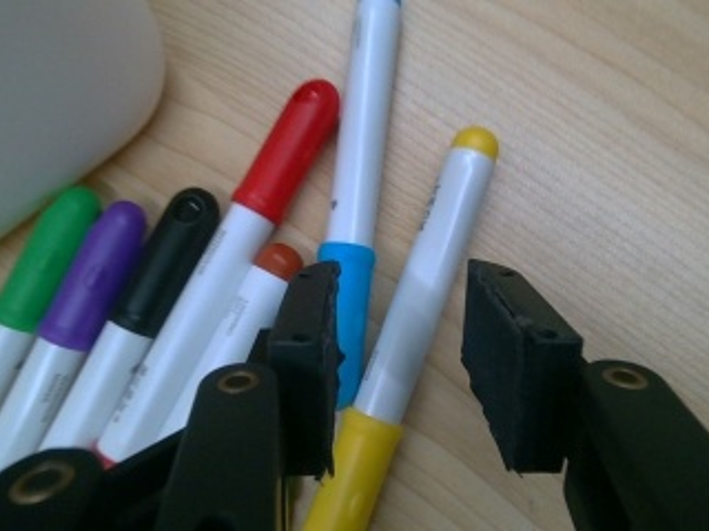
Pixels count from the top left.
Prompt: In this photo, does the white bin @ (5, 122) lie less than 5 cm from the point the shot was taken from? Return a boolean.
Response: false

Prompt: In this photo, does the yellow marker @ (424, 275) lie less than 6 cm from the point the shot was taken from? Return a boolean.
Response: false

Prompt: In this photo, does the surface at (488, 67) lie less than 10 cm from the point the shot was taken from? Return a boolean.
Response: false

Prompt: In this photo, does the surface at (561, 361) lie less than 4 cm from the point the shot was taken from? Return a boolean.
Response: false

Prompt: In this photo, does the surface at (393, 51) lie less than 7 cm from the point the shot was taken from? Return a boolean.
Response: false

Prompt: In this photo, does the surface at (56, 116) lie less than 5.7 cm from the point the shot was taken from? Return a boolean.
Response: false

